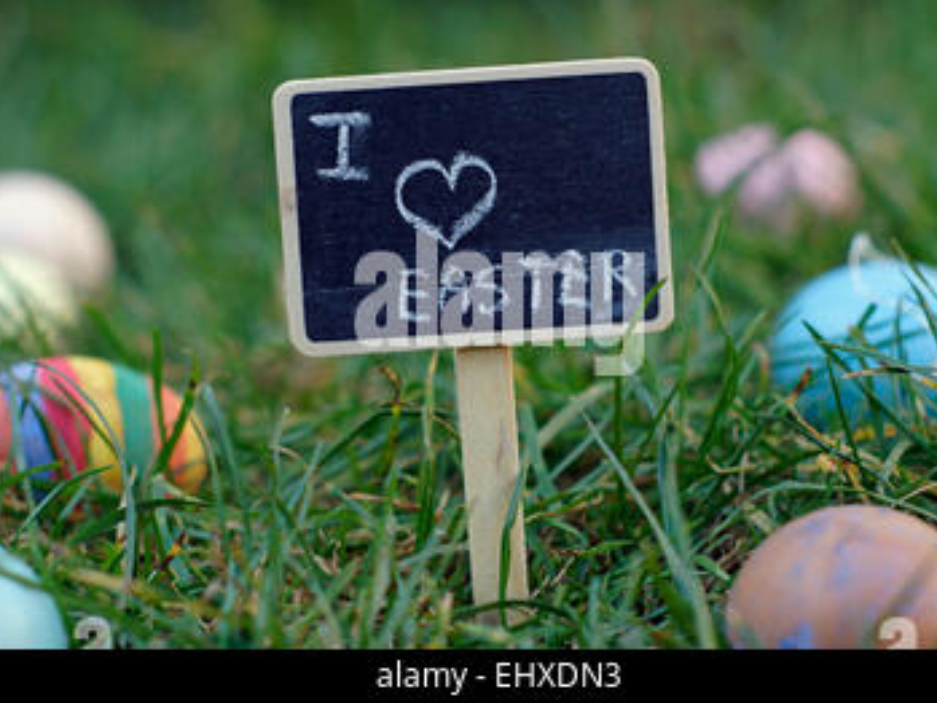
<question>Give the depth of the easter egg at 857,586 relative to the camera. (in millimetres)</question>
<answer>377 mm</answer>
<question>How wide does the wooden stake at 489,470 measure? (in millimetres)</question>
<answer>11 mm</answer>
<question>Estimate the distance that separates the blue egg at 881,331 and the wooden stake at 489,470. (in millimetres)</question>
<answer>130 mm</answer>
